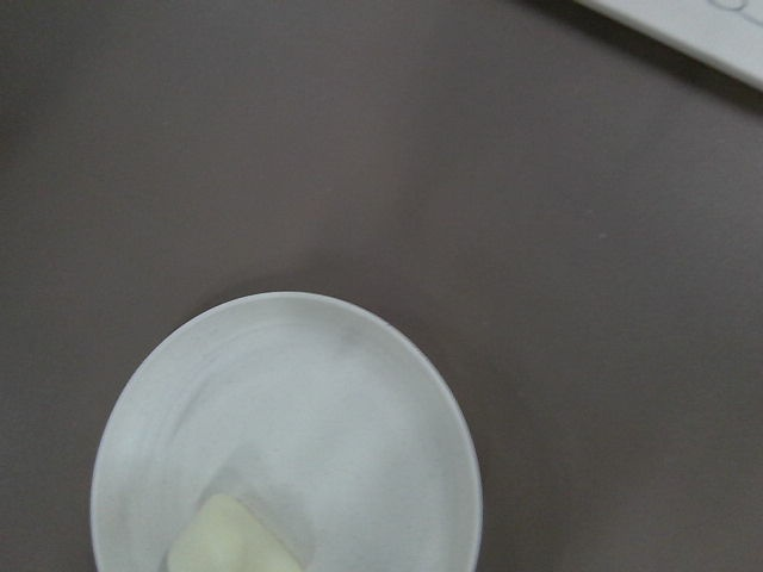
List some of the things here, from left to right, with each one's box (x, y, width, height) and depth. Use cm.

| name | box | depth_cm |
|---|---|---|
| white plate | [91, 293, 391, 279] | 29.0 |
| pale yellow block | [167, 495, 135, 77] | 28.6 |

